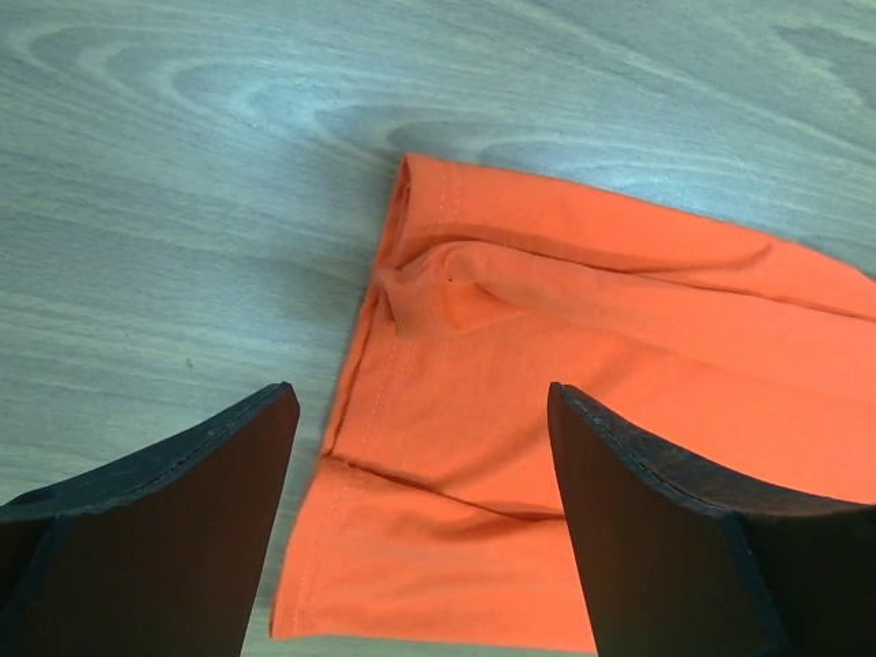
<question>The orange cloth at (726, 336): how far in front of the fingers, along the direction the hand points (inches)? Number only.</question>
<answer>2.7</answer>
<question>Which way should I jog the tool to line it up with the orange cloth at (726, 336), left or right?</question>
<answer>right</answer>
